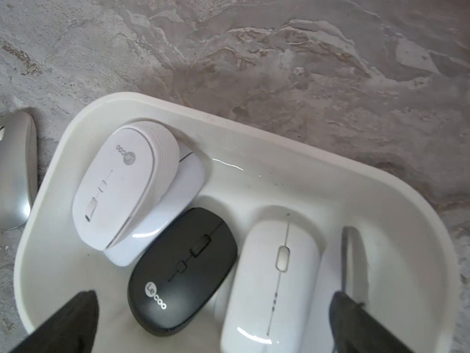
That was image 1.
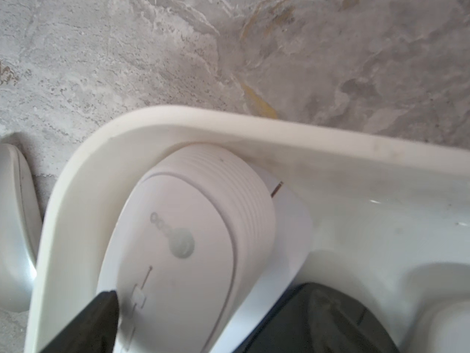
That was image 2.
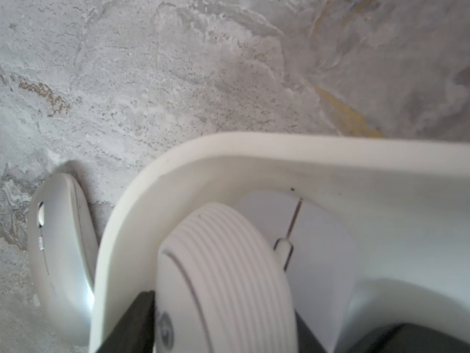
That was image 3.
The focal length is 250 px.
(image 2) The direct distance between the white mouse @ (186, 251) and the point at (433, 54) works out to 13 centimetres.
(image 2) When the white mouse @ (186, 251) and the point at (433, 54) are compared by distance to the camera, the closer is the white mouse @ (186, 251).
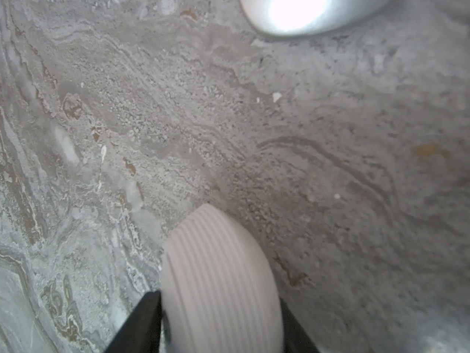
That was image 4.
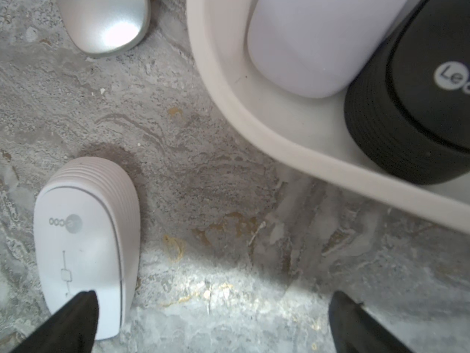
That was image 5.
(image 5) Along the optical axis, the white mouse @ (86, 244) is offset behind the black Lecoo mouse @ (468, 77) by 3 centimetres.
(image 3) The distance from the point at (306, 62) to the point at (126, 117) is 12 centimetres.
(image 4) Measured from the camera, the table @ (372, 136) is 9 centimetres away.
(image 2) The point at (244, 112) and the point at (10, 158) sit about 16 centimetres from each other.
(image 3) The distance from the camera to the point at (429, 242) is 11 centimetres.
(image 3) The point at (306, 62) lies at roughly 12 centimetres from the camera.
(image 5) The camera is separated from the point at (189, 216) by 15 centimetres.
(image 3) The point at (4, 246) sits 22 centimetres from the camera.
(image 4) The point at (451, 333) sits 9 centimetres from the camera.
